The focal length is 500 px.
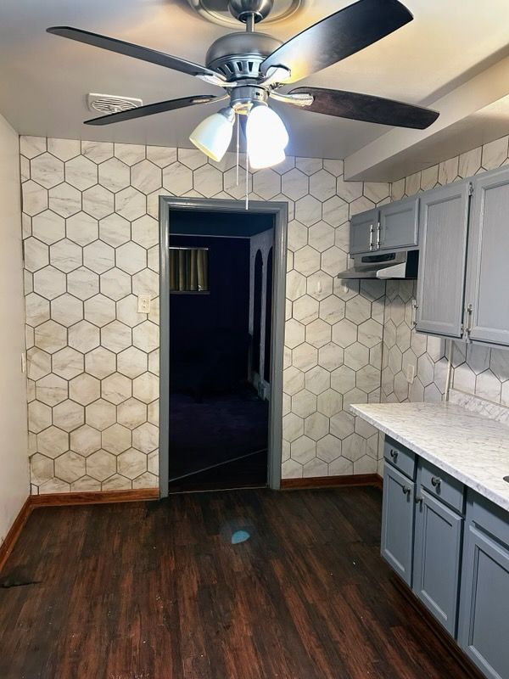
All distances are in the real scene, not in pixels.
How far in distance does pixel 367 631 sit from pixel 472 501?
837 millimetres

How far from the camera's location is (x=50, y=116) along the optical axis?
2.79 m

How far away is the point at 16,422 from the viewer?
10.1 feet

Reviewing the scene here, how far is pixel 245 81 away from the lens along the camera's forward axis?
1492 millimetres

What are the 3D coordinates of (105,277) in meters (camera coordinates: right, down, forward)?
(-1.00, -0.42, 3.38)

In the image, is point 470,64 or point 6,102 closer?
point 470,64

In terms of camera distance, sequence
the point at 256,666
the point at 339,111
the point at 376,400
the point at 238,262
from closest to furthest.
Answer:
the point at 339,111, the point at 256,666, the point at 376,400, the point at 238,262

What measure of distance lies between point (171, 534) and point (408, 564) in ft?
4.71

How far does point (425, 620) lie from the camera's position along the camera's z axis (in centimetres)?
232

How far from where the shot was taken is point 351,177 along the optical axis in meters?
3.56

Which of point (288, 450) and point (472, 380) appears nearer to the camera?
point (472, 380)

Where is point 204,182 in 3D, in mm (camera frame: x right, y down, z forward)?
(-350, -1092, 3482)

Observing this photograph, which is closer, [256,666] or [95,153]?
[256,666]

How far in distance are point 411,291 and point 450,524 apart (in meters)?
1.80

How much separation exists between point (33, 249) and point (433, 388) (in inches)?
107

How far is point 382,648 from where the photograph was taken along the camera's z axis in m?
2.14

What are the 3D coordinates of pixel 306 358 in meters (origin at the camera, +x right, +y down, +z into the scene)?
(0.39, 0.14, 3.74)

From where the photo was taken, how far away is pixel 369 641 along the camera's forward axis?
2.19 meters

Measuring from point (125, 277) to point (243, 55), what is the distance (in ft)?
7.15

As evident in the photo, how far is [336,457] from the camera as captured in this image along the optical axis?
3879 millimetres

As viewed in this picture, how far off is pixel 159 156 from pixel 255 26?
5.89 feet

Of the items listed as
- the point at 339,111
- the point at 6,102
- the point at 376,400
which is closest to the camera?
the point at 339,111

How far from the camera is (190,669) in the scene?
2002mm
